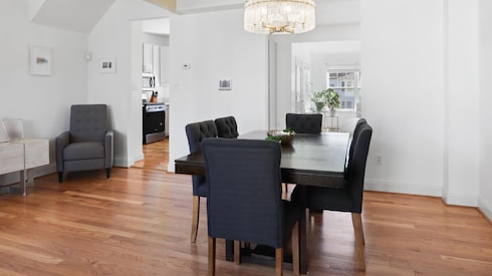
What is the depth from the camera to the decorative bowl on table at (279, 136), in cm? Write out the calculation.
Opposite edges: (266, 135), (293, 138)
Physical size across the view ≈ 23.6 cm
Size in the image = √((293 - 266)² + (138 - 135)²) = 27 px
Focal length ≈ 350 px
Depth = focal length · physical size / size in the image = 350 · 23.6 / 27 = 305.9 cm
